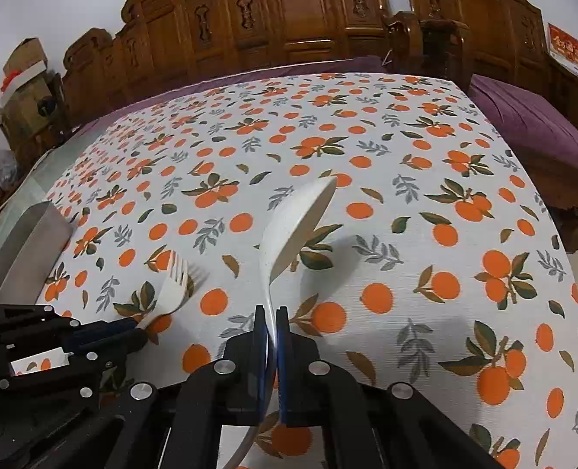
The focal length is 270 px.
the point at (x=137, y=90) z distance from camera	118.0 cm
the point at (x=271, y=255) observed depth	11.5 cm
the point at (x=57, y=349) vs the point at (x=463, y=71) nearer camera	the point at (x=57, y=349)
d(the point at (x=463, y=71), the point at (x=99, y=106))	191.0 cm
